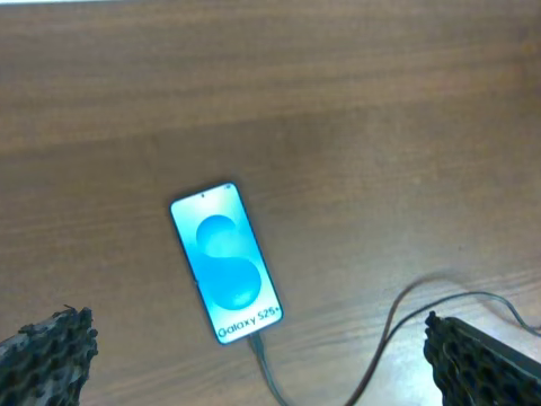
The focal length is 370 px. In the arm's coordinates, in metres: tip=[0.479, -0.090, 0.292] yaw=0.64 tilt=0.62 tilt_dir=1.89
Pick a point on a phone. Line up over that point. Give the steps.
Phone: at (223, 253)
Going straight down, the gripper lands at: (203, 271)
Offset right in the picture ~ 0.021 m
Offset up in the picture ~ 0.018 m
Picture right, in the arm's axes = (cos(yaw), sin(yaw)) = (cos(0.64), sin(0.64)) = (0.802, 0.597)
Picture up, in the arm's axes = (-sin(yaw), cos(yaw)) = (-0.597, 0.802)
Move = offset right * picture right + offset up * picture up = 0.021 * (0.802, 0.597) + 0.018 * (-0.597, 0.802) = (0.006, 0.027) m
New position = tip + move = (0.479, -0.090) + (0.006, 0.027) = (0.485, -0.063) m
Distance to move = sqrt(0.006**2 + 0.027**2) = 0.028 m
Lined up before moving (within 0.02 m)? 0.028 >= 0.02, so no
